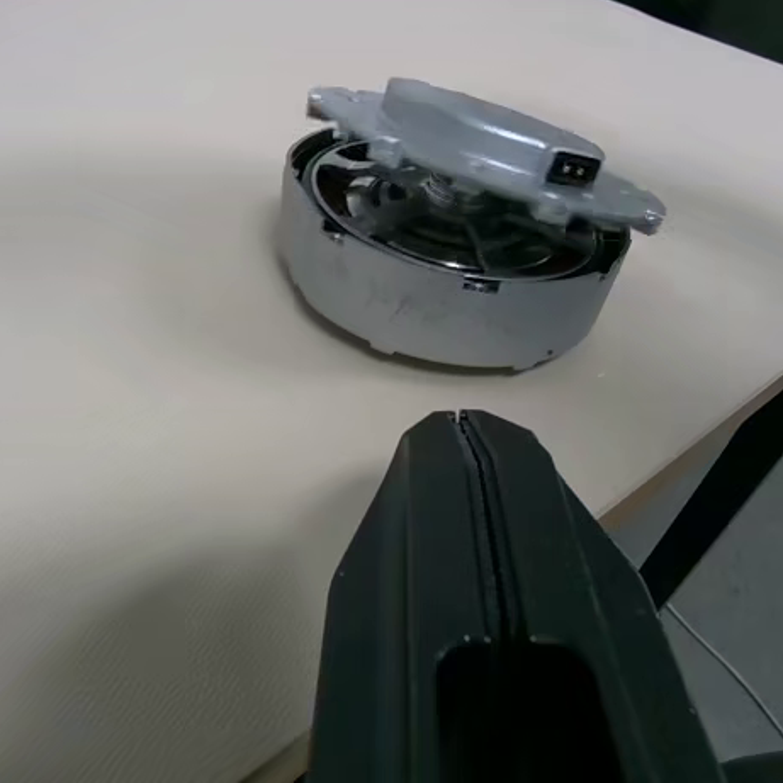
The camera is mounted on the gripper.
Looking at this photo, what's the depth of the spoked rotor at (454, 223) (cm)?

14.9 centimetres

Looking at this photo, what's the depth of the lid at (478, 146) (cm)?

15.0 centimetres

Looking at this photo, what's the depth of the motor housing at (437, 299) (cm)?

14.1 centimetres

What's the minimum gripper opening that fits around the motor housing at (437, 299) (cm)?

8.0 centimetres

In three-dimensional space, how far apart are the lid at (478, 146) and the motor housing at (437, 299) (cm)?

3.8 centimetres

